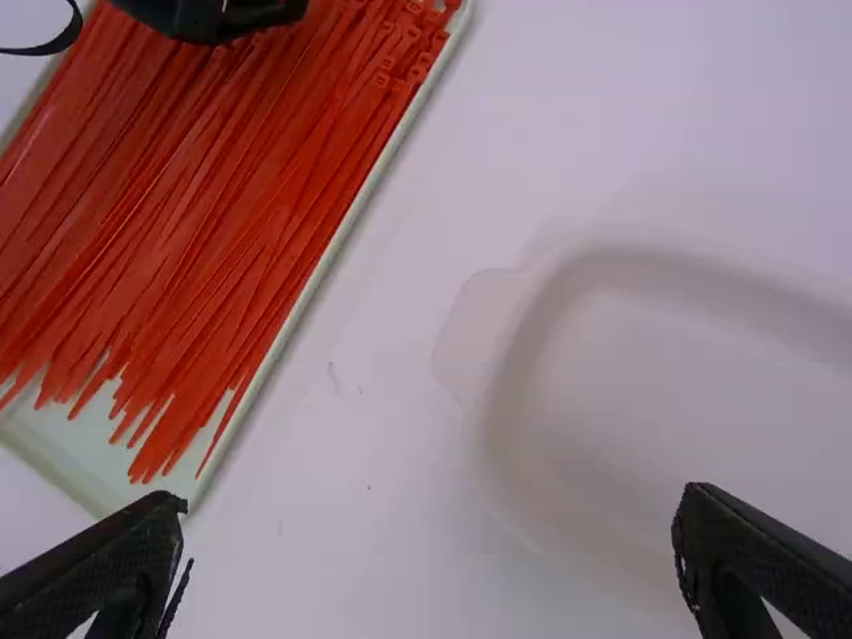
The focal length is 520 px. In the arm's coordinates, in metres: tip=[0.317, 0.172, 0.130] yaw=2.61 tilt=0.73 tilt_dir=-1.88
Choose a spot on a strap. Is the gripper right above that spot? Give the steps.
Strap: at (63, 40)
Going straight down, the gripper lands at: (500, 480)
Gap right in the image ≈ -0.290 m
Gap up in the image ≈ 0.297 m
Image right, in the arm's axes = (cos(yaw), sin(yaw)) = (cos(2.61), sin(2.61)) = (-0.862, 0.507)
Image up, in the arm's axes = (-sin(yaw), cos(yaw)) = (-0.507, -0.862)
Move = gap right · image right + gap up · image up = -0.290 · (-0.862, 0.507) + 0.297 · (-0.507, -0.862) = (0.099, -0.403) m
Target = tip + move = (0.317, 0.172) + (0.099, -0.403) = (0.416, -0.231) m
Distance to move = √(0.099² + (-0.403)²) = 0.415 m
Lined up (within 0.02 m)? 0.415 ≥ 0.02, so no
